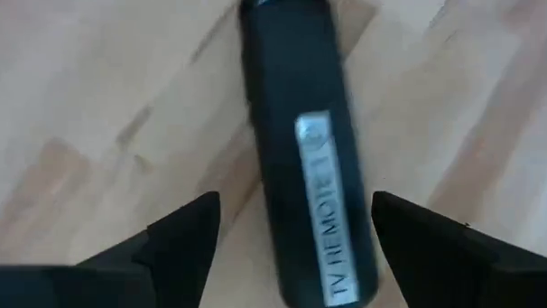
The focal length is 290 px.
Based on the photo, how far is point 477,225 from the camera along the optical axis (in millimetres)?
135

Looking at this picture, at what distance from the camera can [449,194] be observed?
135 millimetres

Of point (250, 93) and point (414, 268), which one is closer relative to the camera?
point (414, 268)

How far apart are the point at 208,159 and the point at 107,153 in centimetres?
4.2

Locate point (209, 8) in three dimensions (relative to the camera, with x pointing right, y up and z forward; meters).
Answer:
(-0.028, 0.064, 0.129)

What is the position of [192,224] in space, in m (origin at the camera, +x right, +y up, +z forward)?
(-0.022, -0.019, 0.079)

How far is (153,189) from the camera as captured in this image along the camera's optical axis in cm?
12.3

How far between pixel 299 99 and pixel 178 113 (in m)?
0.053

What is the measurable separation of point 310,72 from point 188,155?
6.1cm

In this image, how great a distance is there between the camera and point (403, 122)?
5.29 inches

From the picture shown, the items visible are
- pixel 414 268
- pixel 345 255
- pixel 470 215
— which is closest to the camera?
pixel 414 268

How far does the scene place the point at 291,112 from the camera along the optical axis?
0.111m

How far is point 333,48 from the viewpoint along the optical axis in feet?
0.380

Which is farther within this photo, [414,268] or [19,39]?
[19,39]

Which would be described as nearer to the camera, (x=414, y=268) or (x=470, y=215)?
(x=414, y=268)

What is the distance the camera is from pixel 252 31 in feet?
0.377

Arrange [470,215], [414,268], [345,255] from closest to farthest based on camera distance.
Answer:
[414,268], [345,255], [470,215]

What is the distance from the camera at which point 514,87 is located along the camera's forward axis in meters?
0.141

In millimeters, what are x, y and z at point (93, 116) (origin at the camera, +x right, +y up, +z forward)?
(-76, 16, 122)

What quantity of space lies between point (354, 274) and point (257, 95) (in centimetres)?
7.6

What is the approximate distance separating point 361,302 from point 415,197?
0.178ft

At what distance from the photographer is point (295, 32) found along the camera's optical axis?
114 mm
